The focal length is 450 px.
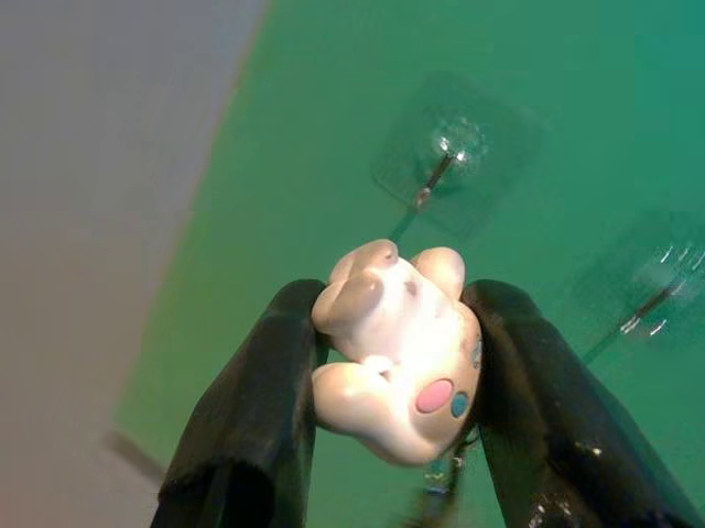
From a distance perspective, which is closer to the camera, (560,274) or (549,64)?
(549,64)

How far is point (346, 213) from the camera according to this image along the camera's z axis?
0.205 meters

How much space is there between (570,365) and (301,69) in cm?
15.9

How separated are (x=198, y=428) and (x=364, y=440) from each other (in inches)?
1.03

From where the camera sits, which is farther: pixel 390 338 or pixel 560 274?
pixel 560 274

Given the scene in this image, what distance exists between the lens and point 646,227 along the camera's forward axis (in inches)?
6.74

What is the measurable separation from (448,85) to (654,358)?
0.145 m

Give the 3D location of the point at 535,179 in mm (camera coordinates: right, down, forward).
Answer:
(70, -33, 175)

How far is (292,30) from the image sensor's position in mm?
177

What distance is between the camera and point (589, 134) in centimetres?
16.3

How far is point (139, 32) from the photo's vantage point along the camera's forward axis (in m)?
0.200

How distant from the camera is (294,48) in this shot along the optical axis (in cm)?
18.0

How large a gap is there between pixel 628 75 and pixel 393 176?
0.090m

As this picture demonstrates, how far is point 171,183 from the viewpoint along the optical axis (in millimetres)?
231

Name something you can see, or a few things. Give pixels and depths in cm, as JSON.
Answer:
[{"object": "small cream figure charm", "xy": [397, 347], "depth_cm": 7.6}]

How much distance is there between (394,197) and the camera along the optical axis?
0.638ft

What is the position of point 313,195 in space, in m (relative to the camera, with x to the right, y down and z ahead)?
(-0.019, -0.032, 0.206)

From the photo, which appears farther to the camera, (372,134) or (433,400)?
(372,134)
